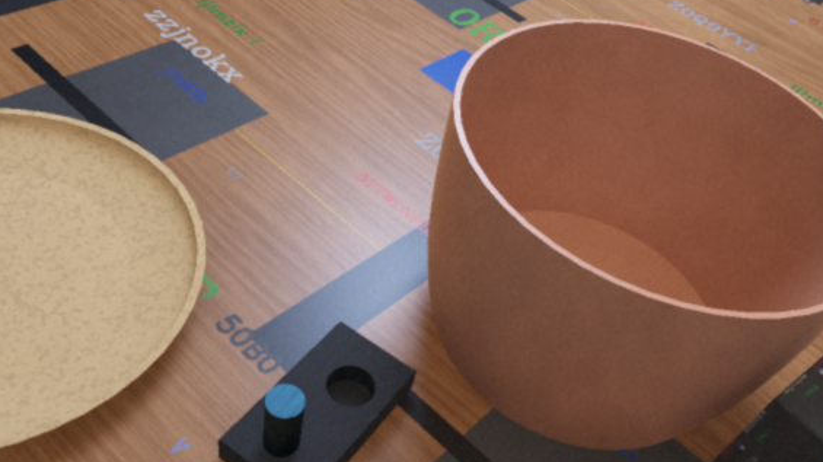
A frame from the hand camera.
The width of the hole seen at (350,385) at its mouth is 2.2 centimetres.
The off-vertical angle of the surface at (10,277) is 90°.
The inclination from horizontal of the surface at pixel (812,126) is 90°.
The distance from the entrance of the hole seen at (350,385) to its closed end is 1.2 centimetres.
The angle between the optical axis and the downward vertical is 46°.
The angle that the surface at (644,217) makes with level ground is 75°.
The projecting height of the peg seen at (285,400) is 3.1 centimetres.
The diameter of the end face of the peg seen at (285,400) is 1.5 centimetres.
